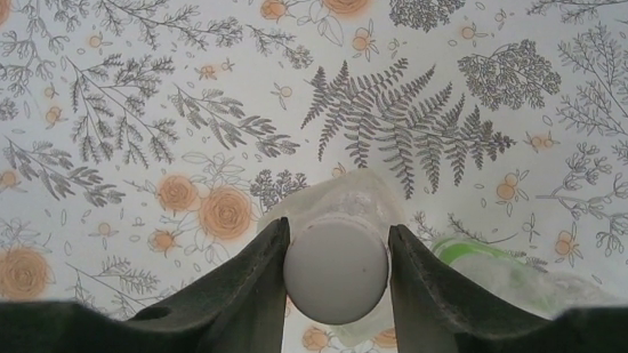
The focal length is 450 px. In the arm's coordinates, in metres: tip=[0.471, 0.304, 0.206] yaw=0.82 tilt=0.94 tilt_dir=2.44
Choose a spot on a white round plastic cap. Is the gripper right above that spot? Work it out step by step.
White round plastic cap: pixel (336, 262)
Spot straight below the gripper: (339, 231)
Error right in the image ≈ 0.000 m
Error up in the image ≈ -0.006 m
Image right, in the arm's axes = (cos(yaw), sin(yaw)) = (cos(0.82), sin(0.82)) = (0.682, 0.731)
Image up, in the arm's axes = (-sin(yaw), cos(yaw)) = (-0.731, 0.682)
Move = error right × image right + error up × image up = 0.000 × (0.682, 0.731) + (-0.006) × (-0.731, 0.682) = (0.004, -0.004) m
New position = tip + move = (0.471, 0.304) + (0.004, -0.004) = (0.475, 0.300) m
Distance to move = √(0.004² + (-0.004)²) = 0.006 m
Lined up (within 0.02 m)? 0.006 < 0.02, so yes
